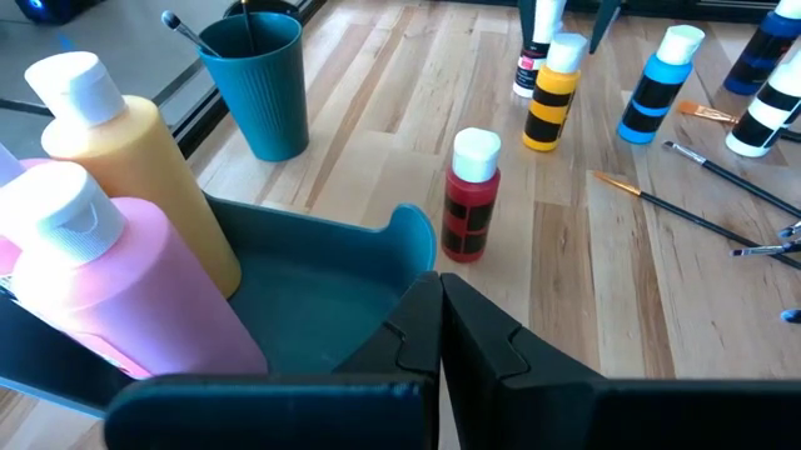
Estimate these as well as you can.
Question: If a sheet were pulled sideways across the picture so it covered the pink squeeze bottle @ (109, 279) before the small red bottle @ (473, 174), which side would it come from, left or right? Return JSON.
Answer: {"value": "left"}

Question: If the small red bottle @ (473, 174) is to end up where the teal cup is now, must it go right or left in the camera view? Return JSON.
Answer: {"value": "left"}

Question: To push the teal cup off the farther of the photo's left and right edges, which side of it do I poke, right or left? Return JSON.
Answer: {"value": "left"}

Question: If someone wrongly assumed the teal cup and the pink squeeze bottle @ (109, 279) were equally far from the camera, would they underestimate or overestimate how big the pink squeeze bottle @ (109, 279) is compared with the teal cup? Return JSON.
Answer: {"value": "overestimate"}

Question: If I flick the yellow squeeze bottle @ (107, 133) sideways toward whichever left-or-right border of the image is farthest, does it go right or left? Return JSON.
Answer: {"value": "right"}

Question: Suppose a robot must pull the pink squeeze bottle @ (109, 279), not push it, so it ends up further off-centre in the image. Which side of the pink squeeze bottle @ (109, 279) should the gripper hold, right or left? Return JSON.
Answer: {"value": "left"}

